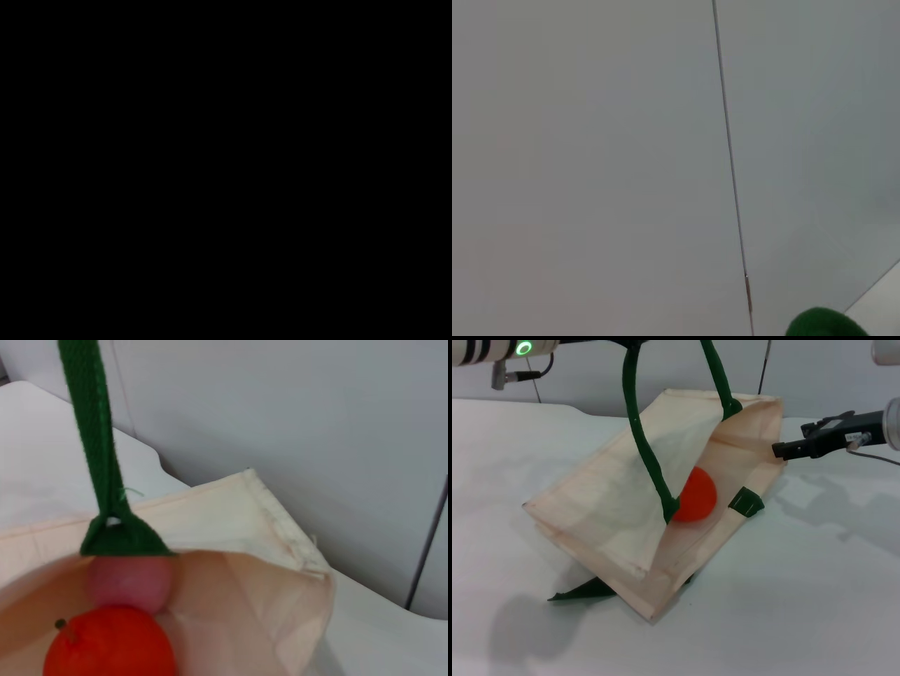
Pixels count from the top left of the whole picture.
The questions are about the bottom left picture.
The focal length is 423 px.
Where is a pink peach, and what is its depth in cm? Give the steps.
Position in the image: (131, 582)
Endpoints: (88, 585), (171, 585)
Apparent span = 171 − 88 = 83 px
Real span ≈ 6.6 cm
Depth = focal length × real span ÷ apparent span = 423 × 6.6 ÷ 83 = 33.6 cm
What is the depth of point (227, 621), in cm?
33.8
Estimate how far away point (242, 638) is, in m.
0.326
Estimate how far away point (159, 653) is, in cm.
29.9
